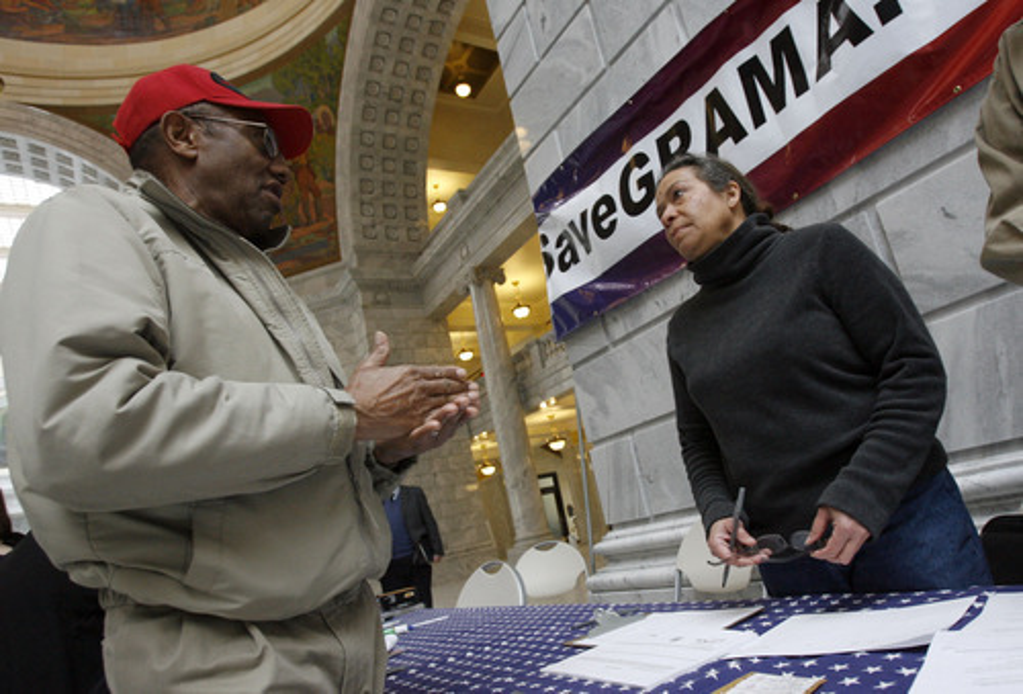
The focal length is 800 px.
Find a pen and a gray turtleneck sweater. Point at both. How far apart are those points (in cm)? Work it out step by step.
Pen: at (735, 533), depth ≈ 112.8 cm
Gray turtleneck sweater: at (803, 379), depth ≈ 119.0 cm
Offset in the image plane ≈ 24.3 cm
Depth offset = 119.0 - 112.8 = 6.2 cm
Straight-line distance = √(offset in the image plane² + depth offset²) = √(24.3² + 6.2²) = 25.1 cm
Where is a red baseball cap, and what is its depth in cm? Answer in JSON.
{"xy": [207, 91], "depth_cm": 103.8}
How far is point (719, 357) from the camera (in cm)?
128.9
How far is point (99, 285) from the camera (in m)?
0.78
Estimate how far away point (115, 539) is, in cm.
78.8
